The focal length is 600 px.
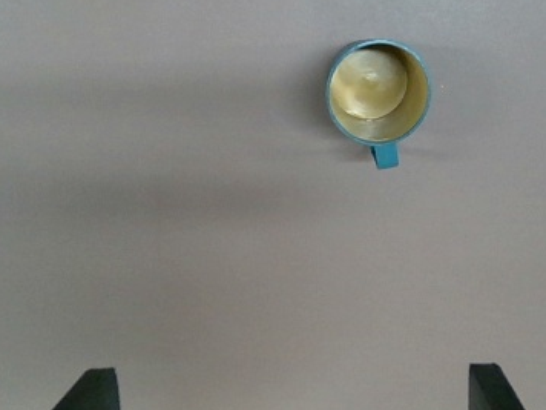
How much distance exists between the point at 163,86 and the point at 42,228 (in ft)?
0.613

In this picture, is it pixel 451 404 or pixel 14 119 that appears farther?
pixel 451 404

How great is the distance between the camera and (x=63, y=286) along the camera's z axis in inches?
24.56

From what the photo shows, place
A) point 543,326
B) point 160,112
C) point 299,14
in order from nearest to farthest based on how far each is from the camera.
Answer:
point 299,14, point 160,112, point 543,326

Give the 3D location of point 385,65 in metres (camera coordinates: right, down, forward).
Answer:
(0.104, -0.129, 0.533)

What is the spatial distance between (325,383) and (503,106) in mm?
337

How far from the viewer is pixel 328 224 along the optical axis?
585 mm

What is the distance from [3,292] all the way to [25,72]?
0.224m

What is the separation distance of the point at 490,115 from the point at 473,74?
4.3 cm

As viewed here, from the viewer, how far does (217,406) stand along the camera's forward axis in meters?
0.654

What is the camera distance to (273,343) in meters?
0.628

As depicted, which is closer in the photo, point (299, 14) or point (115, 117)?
point (299, 14)

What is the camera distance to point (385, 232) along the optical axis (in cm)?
58.3

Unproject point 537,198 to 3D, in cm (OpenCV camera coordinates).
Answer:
(26.0, -0.6, 56.2)

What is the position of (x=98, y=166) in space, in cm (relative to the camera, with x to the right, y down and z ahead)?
(-16.4, -3.8, 58.4)

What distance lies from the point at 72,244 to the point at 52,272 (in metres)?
0.037

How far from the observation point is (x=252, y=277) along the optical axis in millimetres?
607

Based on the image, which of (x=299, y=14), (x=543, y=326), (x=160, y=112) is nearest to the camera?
(x=299, y=14)

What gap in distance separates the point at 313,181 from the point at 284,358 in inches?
7.58

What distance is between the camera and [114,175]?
58.6 cm

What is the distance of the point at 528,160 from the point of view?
55.1 cm

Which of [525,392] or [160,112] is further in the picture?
[525,392]

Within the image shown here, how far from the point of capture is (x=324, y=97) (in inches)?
21.56
